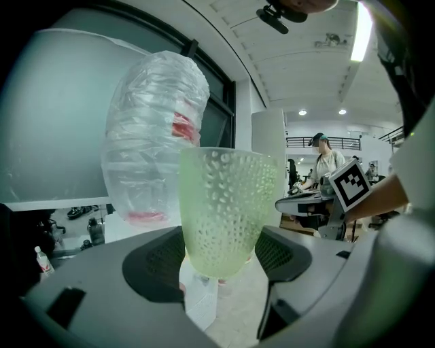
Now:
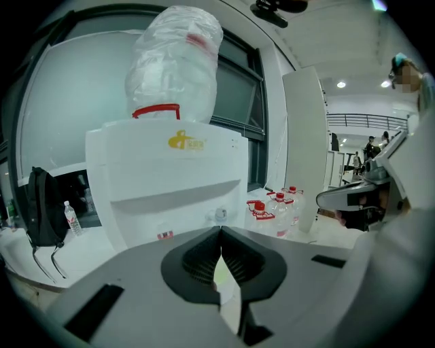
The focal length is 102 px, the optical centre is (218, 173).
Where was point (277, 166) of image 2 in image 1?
hidden
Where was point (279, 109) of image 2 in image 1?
[244, 145]
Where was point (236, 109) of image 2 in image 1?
[206, 143]
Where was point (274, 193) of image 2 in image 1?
hidden
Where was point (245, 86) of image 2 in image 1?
[216, 120]
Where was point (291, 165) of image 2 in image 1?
hidden
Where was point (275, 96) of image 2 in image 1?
[243, 132]
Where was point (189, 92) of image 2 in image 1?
[177, 202]
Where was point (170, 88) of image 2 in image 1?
[161, 207]
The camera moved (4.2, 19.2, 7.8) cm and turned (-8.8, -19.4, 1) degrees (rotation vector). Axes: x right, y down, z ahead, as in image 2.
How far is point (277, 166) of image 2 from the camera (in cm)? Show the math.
Match in image 1: hidden, so can't triangulate
Estimated depth ≈ 114.9 cm
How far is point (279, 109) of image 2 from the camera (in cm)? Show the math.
Match in image 1: (244, 145)
Lens distortion: too large to triangulate
Estimated depth ≈ 102.0 cm
